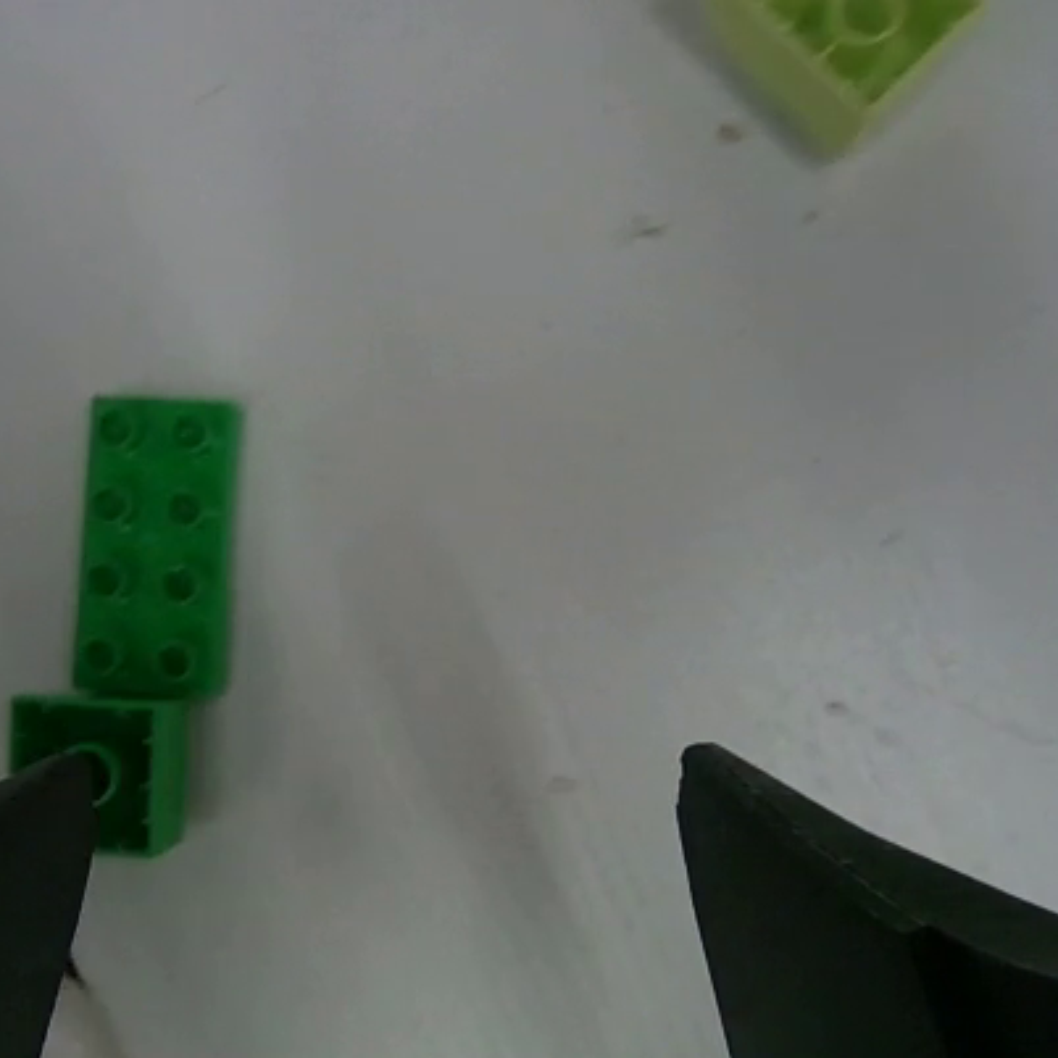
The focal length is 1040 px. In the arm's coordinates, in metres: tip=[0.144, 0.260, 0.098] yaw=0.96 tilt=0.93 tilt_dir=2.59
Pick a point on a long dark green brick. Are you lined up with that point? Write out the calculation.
Long dark green brick: at (159, 546)
Spot straight below the gripper: (423, 746)
Offset right in the image ~ -0.054 m
Offset up in the image ~ 0.043 m
Image right, in the arm's axes = (cos(yaw), sin(yaw)) = (cos(0.96), sin(0.96)) = (0.574, 0.819)
Image up, in the arm's axes = (-sin(yaw), cos(yaw)) = (-0.819, 0.574)
Move = offset right * image right + offset up * image up = -0.054 * (0.574, 0.819) + 0.043 * (-0.819, 0.574) = (-0.066, -0.020) m
Goal = tip + move = (0.144, 0.260) + (-0.066, -0.020) = (0.078, 0.240) m
Distance to move = sqrt((-0.066)**2 + (-0.020)**2) = 0.069 m
Lined up (within 0.02 m)? 0.069 >= 0.02, so no
